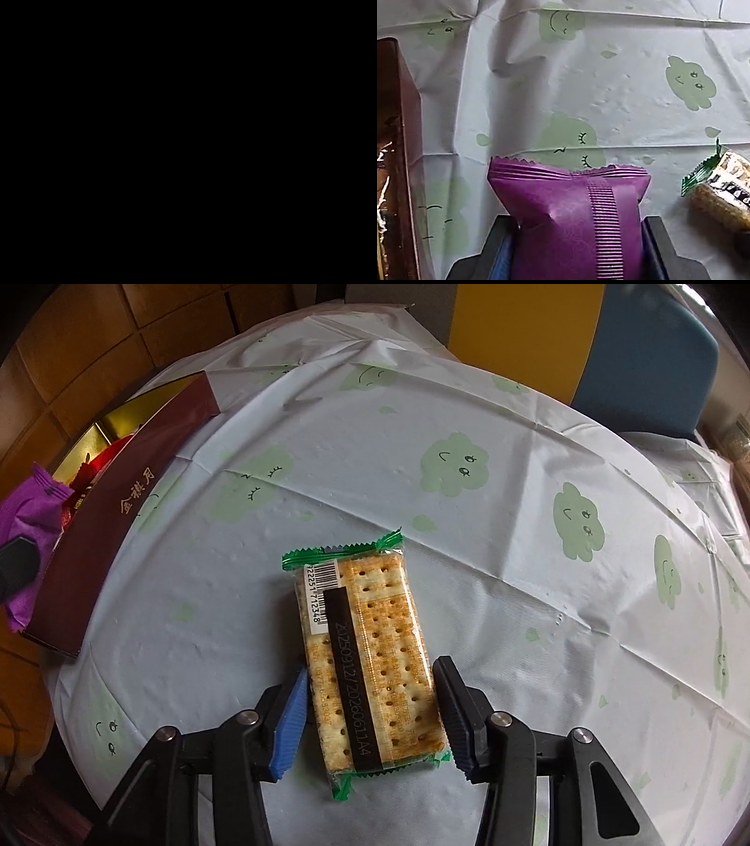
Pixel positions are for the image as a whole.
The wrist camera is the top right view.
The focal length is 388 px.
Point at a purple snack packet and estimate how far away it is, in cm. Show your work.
Pixel: (570, 250)
Opposite edges: (513, 258), (643, 257)
Size in pixels = sqrt((643 - 513)^2 + (258 - 257)^2) = 130 px
Real size: about 3.6 cm
Distance from the camera = focal length * real size / size in pixels = 388 * 3.6 / 130 = 10.7 cm
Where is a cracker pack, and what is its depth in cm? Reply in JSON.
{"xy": [749, 206], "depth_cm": 22.1}
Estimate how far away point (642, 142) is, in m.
0.274
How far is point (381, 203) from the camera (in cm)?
17.4
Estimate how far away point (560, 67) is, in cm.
32.2
